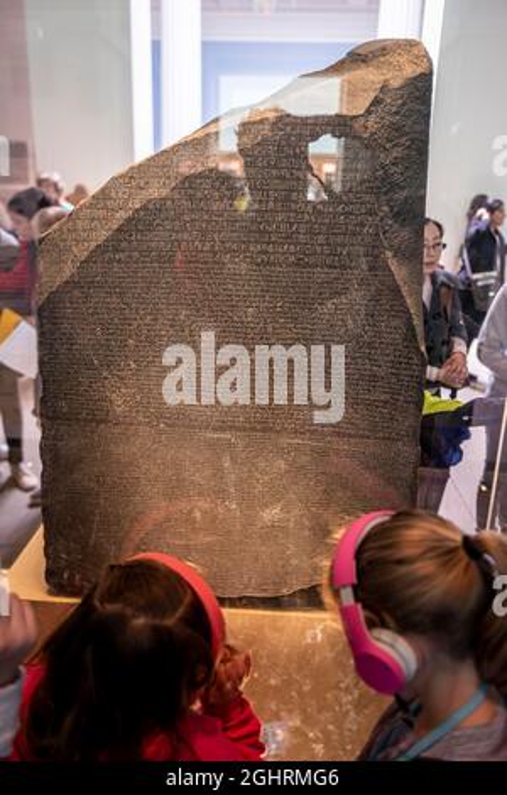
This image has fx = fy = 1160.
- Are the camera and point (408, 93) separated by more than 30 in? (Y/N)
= Y.
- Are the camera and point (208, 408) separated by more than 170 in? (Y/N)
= N.
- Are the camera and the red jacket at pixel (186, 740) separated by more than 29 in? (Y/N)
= Y.
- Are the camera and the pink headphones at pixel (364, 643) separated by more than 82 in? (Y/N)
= N.
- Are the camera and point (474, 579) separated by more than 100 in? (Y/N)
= N.
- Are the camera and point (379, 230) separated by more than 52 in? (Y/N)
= Y.
